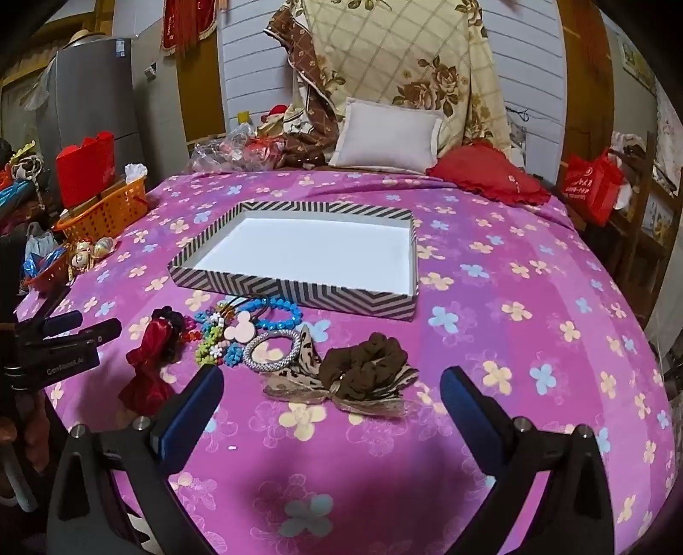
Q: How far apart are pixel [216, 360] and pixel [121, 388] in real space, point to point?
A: roughly 12.8 centimeters
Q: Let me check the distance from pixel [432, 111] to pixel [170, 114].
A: roughly 155.8 centimeters
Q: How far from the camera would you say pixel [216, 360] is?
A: roughly 23.3 centimeters
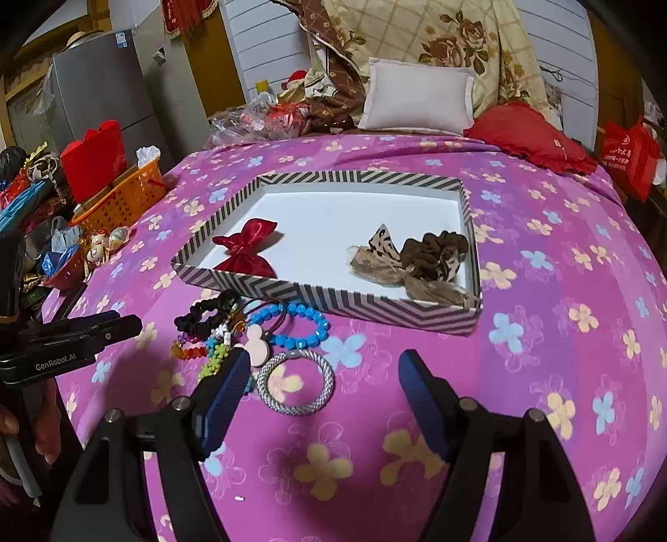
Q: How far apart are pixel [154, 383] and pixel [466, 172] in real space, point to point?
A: roughly 55.7 centimeters
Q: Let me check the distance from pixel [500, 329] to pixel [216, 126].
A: roughly 105.2 centimeters
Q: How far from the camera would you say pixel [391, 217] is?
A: roughly 30.6 centimeters
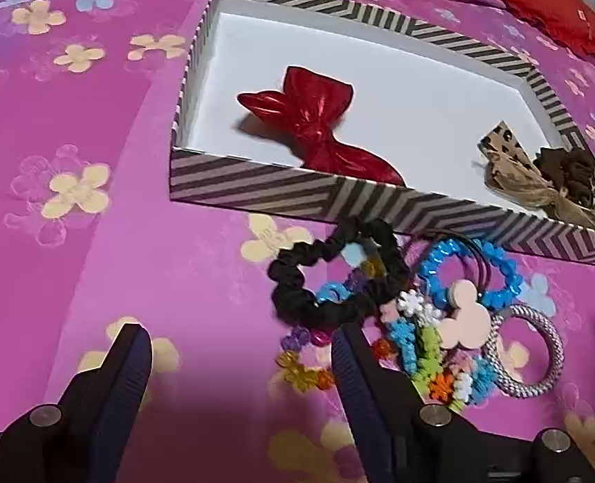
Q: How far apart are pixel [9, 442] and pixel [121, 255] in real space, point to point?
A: roughly 13.4 centimeters
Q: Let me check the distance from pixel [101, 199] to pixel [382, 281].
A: roughly 14.4 centimeters
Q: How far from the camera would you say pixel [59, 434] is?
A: roughly 6.6 centimeters
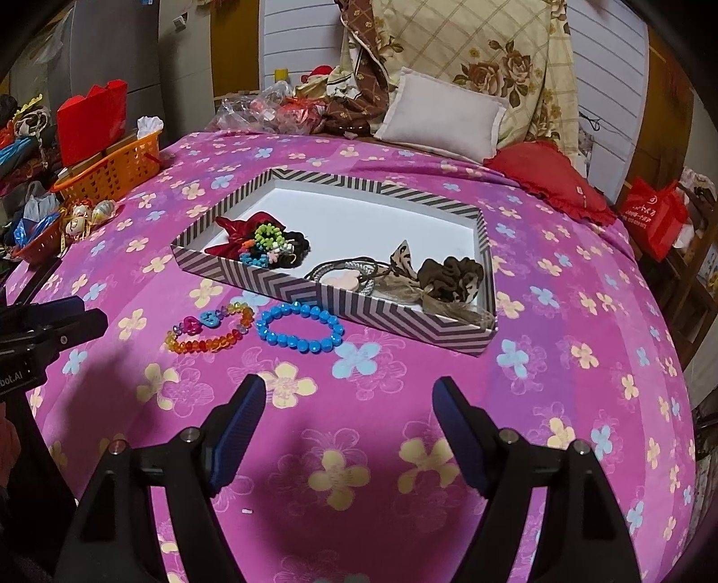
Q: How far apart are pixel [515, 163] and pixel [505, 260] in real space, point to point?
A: roughly 50.1 centimeters
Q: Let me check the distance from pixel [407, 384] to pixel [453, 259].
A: roughly 11.2 centimeters
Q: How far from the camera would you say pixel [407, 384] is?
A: roughly 19.8 centimeters
